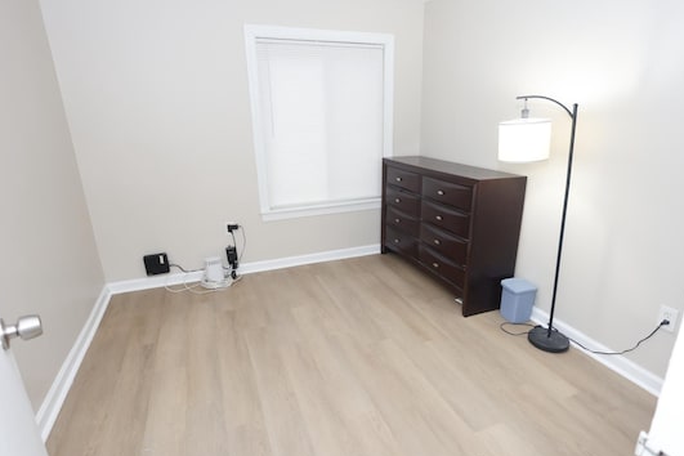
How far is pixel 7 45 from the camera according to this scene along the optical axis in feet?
6.54

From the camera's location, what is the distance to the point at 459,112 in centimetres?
301

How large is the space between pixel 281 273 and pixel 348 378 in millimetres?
1524

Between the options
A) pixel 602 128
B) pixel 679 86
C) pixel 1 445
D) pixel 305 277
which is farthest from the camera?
pixel 305 277

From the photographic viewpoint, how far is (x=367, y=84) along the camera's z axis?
337cm

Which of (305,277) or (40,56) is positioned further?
(305,277)

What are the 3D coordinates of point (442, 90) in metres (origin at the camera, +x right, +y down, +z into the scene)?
(0.85, -1.16, 3.20)

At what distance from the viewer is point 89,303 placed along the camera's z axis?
8.57 feet

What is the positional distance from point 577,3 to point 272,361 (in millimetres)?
2570

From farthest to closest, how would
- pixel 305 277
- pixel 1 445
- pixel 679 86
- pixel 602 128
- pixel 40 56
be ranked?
pixel 305 277
pixel 40 56
pixel 602 128
pixel 679 86
pixel 1 445

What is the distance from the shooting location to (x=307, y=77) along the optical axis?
319 cm

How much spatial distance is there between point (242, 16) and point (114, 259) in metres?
2.09

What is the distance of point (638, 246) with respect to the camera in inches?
72.3

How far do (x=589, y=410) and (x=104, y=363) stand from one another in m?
2.55

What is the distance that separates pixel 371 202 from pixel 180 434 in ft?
8.15

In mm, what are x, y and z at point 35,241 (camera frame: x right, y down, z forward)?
(-1503, 68, 1954)

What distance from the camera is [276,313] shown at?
271cm

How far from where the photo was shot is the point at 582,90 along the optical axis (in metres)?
2.00

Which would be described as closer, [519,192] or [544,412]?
[544,412]

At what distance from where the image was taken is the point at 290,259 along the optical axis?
11.5 ft

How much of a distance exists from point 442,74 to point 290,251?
2.03 m

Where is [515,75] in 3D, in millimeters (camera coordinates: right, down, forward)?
(1127, -985, 2424)

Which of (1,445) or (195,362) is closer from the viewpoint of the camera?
(1,445)
